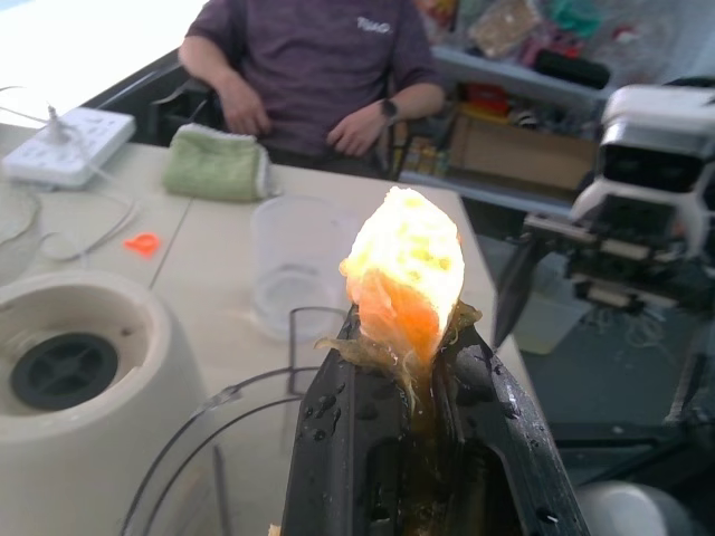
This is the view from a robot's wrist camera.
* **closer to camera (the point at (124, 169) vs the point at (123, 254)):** the point at (123, 254)
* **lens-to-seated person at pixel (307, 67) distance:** 94 cm
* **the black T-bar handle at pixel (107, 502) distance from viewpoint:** not found
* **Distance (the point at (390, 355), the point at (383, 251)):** 2 cm
